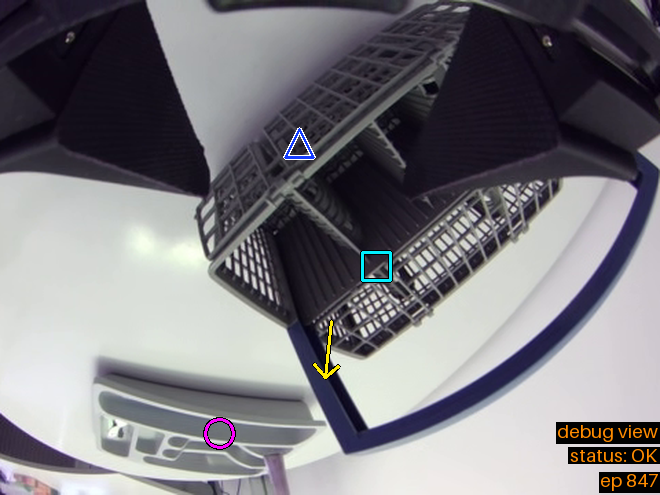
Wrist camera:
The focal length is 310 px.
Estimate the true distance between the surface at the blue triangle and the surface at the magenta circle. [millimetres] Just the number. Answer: 454
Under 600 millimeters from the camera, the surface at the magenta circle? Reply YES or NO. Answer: YES.
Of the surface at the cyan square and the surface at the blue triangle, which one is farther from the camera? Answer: surface at the cyan square
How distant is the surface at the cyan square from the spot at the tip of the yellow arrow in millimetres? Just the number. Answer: 71
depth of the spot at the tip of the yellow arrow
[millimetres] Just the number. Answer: 145
